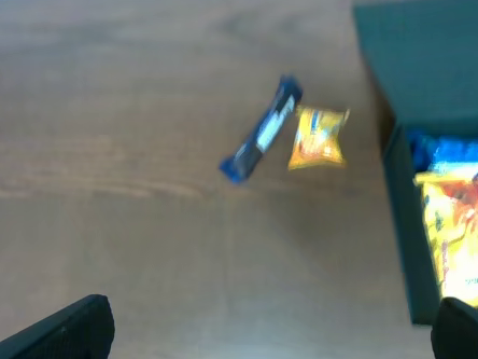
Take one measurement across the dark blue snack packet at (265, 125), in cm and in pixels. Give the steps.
True span ≈ 14.3 cm
Edges: (229, 178), (296, 83)
Apparent span = √((296 − 229)² + (178 − 83)²) = 116 px
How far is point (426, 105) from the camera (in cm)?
33.2
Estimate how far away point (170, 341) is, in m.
0.36
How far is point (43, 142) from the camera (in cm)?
45.6
